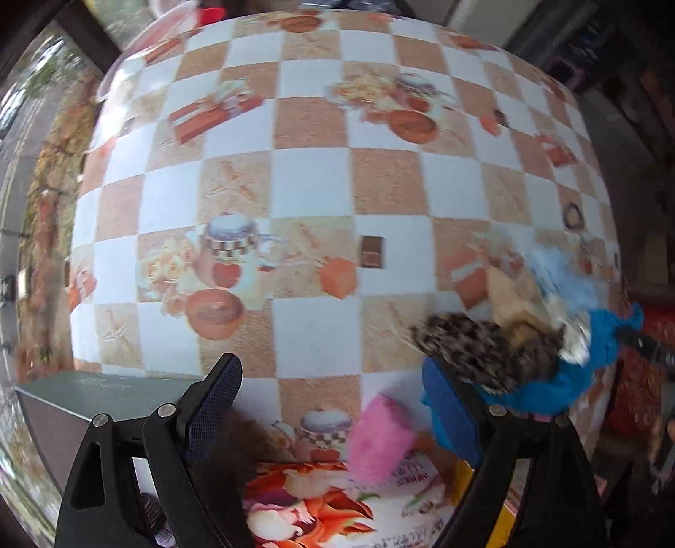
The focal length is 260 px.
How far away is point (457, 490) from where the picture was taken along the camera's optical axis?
0.568 feet

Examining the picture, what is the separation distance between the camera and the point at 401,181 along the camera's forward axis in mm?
201

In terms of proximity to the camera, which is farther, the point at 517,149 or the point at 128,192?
the point at 517,149

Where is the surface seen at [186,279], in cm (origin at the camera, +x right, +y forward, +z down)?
(-11.9, 19.0, -0.7)

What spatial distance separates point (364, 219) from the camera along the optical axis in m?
0.20

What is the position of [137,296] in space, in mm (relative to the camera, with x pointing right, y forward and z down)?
(-175, 187, 8)

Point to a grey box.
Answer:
[85,401]

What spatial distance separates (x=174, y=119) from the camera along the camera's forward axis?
7.41 inches

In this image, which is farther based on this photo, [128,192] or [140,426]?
[128,192]

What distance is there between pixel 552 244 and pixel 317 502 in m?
0.34

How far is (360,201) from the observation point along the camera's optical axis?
199 mm

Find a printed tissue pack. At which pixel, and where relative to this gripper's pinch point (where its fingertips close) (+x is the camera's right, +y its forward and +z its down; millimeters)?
(338, 510), offset (5, 0, 120)

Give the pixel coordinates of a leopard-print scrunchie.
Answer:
(485, 350)

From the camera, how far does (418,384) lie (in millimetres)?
199

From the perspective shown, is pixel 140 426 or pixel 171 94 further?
pixel 171 94

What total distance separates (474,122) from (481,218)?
116 millimetres

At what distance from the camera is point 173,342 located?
189 millimetres

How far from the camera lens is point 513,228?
20.7 centimetres

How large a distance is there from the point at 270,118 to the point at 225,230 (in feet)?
0.37

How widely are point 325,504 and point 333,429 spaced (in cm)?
6.9
